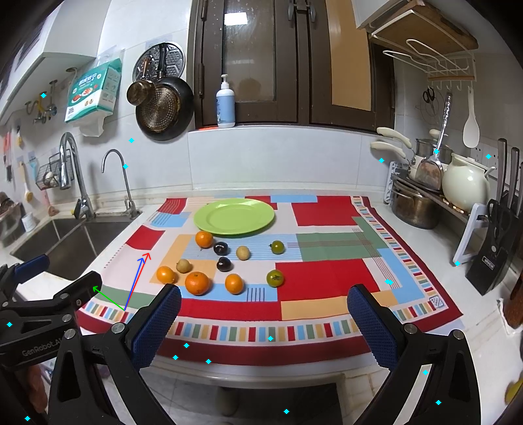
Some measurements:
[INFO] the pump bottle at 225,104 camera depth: 54.4 cm
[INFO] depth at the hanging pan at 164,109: 49.6 cm
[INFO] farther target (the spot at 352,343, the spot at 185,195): the spot at 185,195
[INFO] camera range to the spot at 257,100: 59.8 cm
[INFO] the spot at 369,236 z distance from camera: 46.9 cm
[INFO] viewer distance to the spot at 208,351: 21.7 cm
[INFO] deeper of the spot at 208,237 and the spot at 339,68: the spot at 339,68
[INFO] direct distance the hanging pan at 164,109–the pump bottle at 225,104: 19.4 cm
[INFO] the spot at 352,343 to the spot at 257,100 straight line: 71.2 cm
